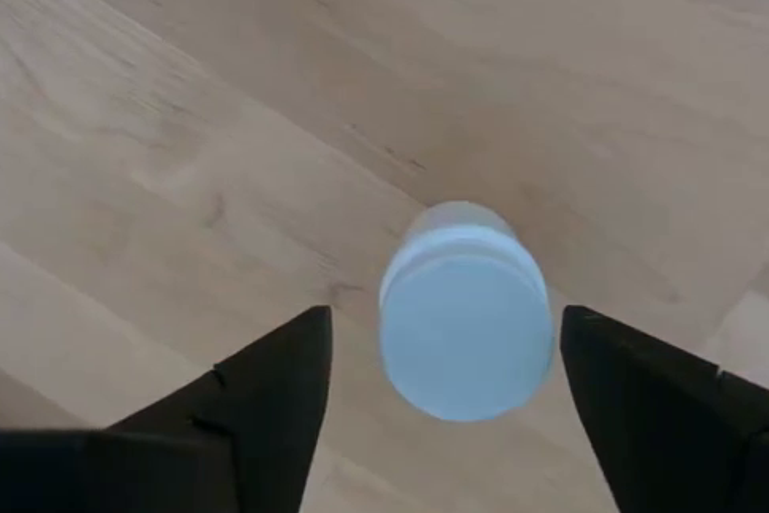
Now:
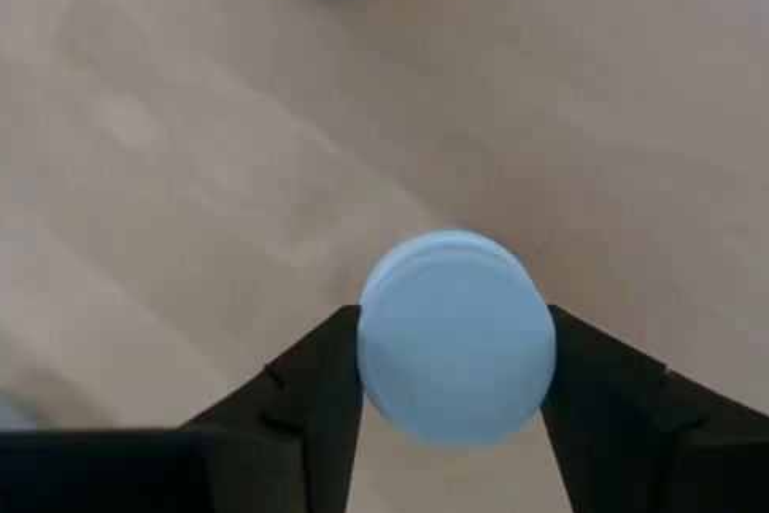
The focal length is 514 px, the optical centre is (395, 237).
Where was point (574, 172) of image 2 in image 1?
[439, 81]
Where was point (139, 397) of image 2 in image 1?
[21, 341]
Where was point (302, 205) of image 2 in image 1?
[167, 130]
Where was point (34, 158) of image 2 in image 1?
out of view
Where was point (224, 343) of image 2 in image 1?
[103, 279]
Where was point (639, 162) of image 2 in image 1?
[501, 68]
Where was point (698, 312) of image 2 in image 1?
[559, 212]
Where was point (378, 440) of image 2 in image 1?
hidden
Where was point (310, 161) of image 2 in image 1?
[170, 81]
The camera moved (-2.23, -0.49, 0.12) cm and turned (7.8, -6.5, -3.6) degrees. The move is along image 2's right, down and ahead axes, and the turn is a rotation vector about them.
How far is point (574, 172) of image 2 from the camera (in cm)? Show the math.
Match in image 1: (439, 81)
Lens distortion: small
With the camera's turn undone = (439, 81) rotated by (-7.8, 6.5, 3.6) degrees = (504, 158)
Disparity in x = 504 - 574 = -70 px
Pixels from centre = 504 - 395 = 109 px
Depth = (focal length · move right - pixels from centre · move ahead) / disparity = (514 · (-2.23) - 109 · 0.12) / (-70) = (-1146.22 - 13.08) / (-70) = -1159.3 / (-70) = 16.6 cm
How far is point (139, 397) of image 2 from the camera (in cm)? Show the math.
Match in image 1: (21, 341)
Lens distortion: small
With the camera's turn undone = (21, 341) rotated by (-7.8, 6.5, 3.6) degrees = (86, 384)
Disparity in x = 86 - 139 = -53 px
Pixels from centre = 86 - 395 = -309 px
Depth = (focal length · move right - pixels from centre · move ahead) / disparity = (514 · (-2.23) - (-309) · 0.12) / (-53) = (-1146.22 - (-37.08)) / (-53) = -1109.14 / (-53) = 20.9 cm
